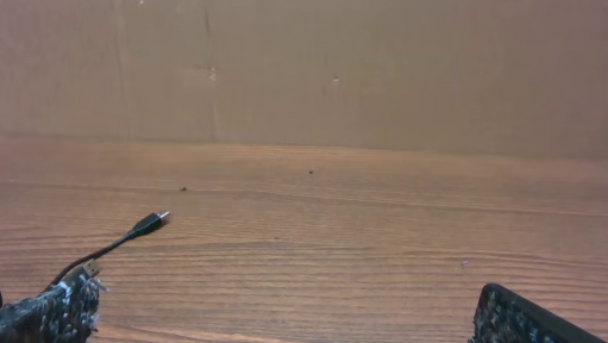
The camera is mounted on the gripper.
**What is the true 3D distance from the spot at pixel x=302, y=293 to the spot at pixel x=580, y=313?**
23.3 cm

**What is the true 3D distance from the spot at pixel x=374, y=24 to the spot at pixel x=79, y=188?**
46.6 cm

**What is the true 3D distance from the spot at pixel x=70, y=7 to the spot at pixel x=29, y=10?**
6.9 cm

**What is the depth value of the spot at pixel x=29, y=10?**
56.5 cm

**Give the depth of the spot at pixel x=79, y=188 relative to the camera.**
49.9 cm

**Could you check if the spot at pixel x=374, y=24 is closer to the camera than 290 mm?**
no

